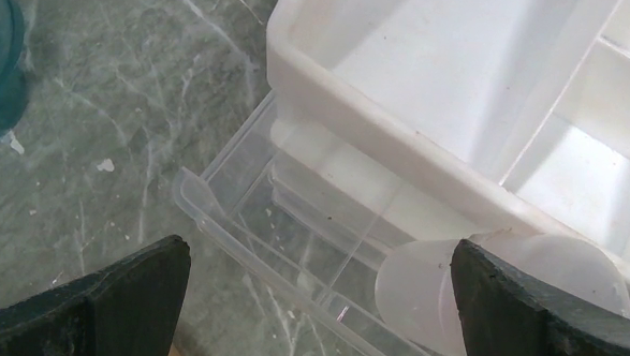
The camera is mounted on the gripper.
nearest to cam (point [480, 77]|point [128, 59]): point [480, 77]
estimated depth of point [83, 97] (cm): 39.5
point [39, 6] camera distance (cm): 41.6
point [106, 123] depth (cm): 39.0
